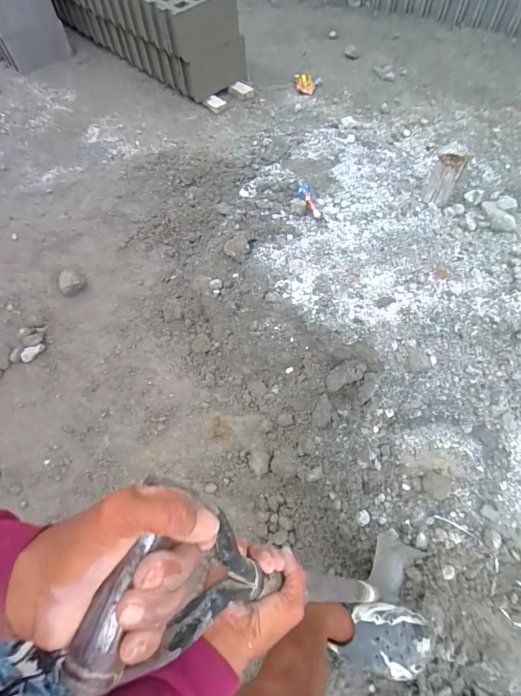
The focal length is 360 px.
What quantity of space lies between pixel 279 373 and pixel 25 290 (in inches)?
47.51

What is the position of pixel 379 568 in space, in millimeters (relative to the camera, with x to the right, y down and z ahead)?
(279, 517, 843)

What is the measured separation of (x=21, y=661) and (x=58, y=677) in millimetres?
50

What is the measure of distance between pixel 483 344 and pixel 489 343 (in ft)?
0.060

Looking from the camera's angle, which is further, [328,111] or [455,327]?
[328,111]

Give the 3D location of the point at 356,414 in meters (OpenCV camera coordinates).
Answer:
(0.285, 0.199, 1.069)

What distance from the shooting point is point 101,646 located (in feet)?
0.659

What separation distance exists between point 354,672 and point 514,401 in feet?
2.754

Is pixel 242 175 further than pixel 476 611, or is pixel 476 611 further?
pixel 242 175

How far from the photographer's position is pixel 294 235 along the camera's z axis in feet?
4.294

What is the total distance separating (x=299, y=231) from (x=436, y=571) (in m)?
1.114

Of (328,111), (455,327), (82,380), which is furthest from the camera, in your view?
(328,111)

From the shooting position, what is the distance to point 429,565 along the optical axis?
2.866 ft

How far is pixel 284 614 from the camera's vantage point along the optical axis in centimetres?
33.6

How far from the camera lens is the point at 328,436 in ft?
3.595

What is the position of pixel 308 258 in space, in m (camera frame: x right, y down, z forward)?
(0.165, -0.308, 1.237)

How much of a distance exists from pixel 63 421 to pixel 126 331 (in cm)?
39.7

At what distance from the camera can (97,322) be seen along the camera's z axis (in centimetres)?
146.2

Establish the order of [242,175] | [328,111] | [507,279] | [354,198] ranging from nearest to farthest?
[507,279], [354,198], [242,175], [328,111]

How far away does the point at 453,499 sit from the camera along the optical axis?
99.1 centimetres

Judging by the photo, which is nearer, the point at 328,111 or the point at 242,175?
the point at 242,175

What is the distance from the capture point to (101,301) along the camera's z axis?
151.9cm

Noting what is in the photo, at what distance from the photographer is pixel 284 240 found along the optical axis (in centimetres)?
128.4
